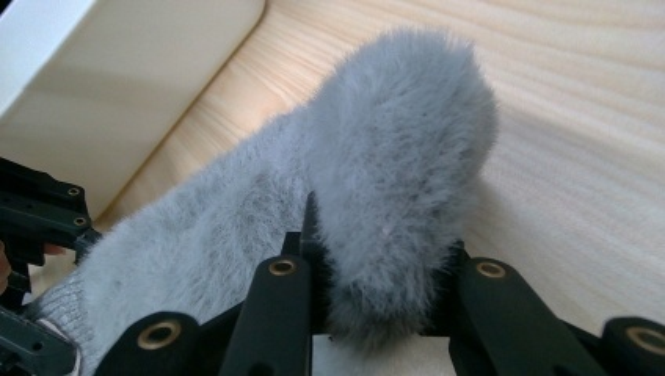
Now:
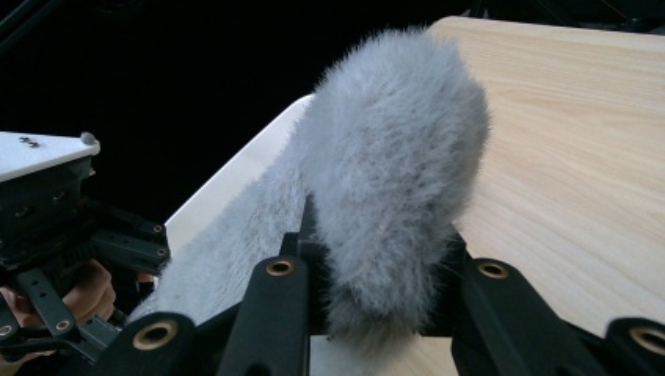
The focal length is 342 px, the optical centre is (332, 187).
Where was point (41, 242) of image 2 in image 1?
out of view
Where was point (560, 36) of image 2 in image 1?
out of view
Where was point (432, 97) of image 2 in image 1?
moved
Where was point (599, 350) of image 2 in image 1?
on the gripper
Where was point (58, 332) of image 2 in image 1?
out of view
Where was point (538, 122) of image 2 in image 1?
out of view
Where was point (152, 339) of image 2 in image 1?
on the gripper
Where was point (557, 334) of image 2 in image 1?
on the gripper
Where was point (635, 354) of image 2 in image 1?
on the gripper
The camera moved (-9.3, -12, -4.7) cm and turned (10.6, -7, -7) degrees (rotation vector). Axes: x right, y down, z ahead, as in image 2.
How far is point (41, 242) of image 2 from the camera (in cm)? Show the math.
Match in image 1: out of view, so can't triangulate
Depth ≈ 20.3 cm
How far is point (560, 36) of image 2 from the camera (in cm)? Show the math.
Match in image 1: out of view, so can't triangulate
Depth ≈ 39.7 cm
